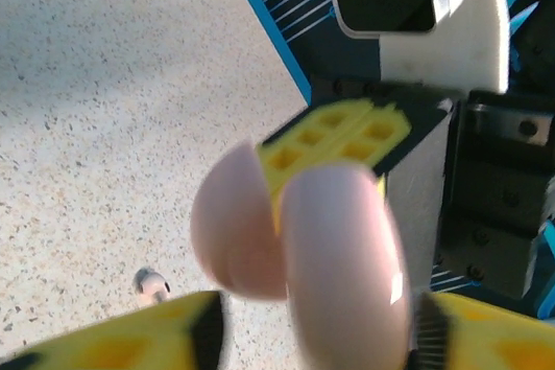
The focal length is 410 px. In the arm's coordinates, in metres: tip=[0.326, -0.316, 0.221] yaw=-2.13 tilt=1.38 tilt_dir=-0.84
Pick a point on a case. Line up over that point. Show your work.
Case: at (343, 268)
Spot straight below the gripper: below the image
Error right in the image ≈ -0.017 m
Error up in the image ≈ -0.001 m
Image right, in the arm's axes = (cos(yaw), sin(yaw)) = (cos(-2.13), sin(-2.13)) = (-0.531, -0.848)
Image up, in the arm's axes = (-sin(yaw), cos(yaw)) = (0.848, -0.531)
Move = error right · image right + error up · image up = -0.017 · (-0.531, -0.848) + (-0.001) · (0.848, -0.531) = (0.008, 0.015) m
Target = tip + move = (0.326, -0.316) + (0.008, 0.015) = (0.334, -0.301) m
Distance to move = √(0.008² + 0.015²) = 0.017 m
Lined up to begin with (within 0.02 m)? 0.017 < 0.02, so yes
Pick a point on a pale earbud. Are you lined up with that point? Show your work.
Pale earbud: at (148, 281)
Spot straight below the gripper: below the image
Error right in the image ≈ 0.070 m
Error up in the image ≈ 0.096 m
Image right, in the arm's axes = (cos(yaw), sin(yaw)) = (cos(-2.13), sin(-2.13)) = (-0.531, -0.848)
Image up, in the arm's axes = (-sin(yaw), cos(yaw)) = (0.848, -0.531)
Move = error right · image right + error up · image up = 0.070 · (-0.531, -0.848) + 0.096 · (0.848, -0.531) = (0.044, -0.110) m
Target = tip + move = (0.326, -0.316) + (0.044, -0.110) = (0.370, -0.426) m
Distance to move = √(0.044² + (-0.110)²) = 0.118 m
Lined up (within 0.02 m)? 0.118 ≥ 0.02, so no
